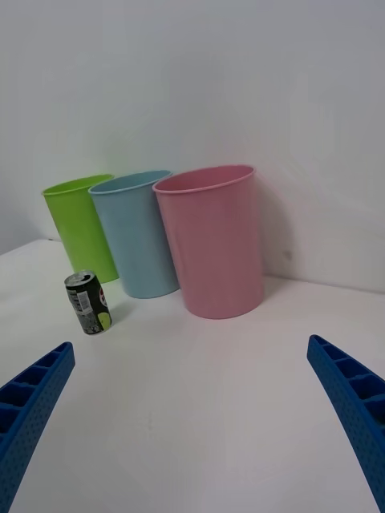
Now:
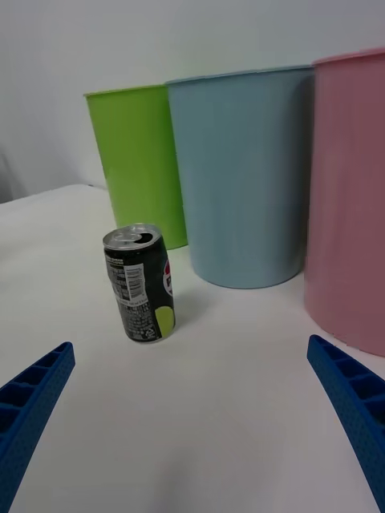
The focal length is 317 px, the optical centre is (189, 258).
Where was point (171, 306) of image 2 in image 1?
[107, 312]
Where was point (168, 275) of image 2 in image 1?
[102, 295]
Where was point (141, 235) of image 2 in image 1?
[84, 276]
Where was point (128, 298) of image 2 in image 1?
[81, 310]
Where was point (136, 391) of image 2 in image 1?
[91, 356]
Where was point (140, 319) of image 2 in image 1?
[90, 321]
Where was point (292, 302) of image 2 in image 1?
[177, 301]
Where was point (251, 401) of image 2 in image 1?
[146, 348]
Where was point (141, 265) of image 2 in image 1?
[85, 292]
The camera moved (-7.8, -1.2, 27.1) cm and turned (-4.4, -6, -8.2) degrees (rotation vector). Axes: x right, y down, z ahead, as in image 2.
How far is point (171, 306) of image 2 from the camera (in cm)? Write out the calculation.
Match in image 1: (107, 312)
Lens distortion: small
With the camera's turn undone = (107, 312) rotated by (4.4, 6, 8.2) degrees = (137, 277)
Disparity in x = 137 - 171 = -34 px
Pixels from centre = 137 - 189 = -52 px
Depth = (focal length · move right - pixels from centre · move ahead) / disparity = (317 · (-7.8) - (-52) · 27.1) / (-34) = (-2472.6 - (-1409.2)) / (-34) = -1063.4 / (-34) = 31.3 cm
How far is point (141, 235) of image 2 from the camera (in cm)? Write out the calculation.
Match in image 1: (84, 276)
Lens distortion: small
With the camera's turn undone = (84, 276) rotated by (4.4, 6, 8.2) degrees = (120, 239)
Disparity in x = 120 - 141 = -21 px
Pixels from centre = 120 - 189 = -69 px
Depth = (focal length · move right - pixels from centre · move ahead) / disparity = (317 · (-7.8) - (-69) · 27.1) / (-21) = (-2472.6 - (-1869.9)) / (-21) = -602.7 / (-21) = 28.7 cm
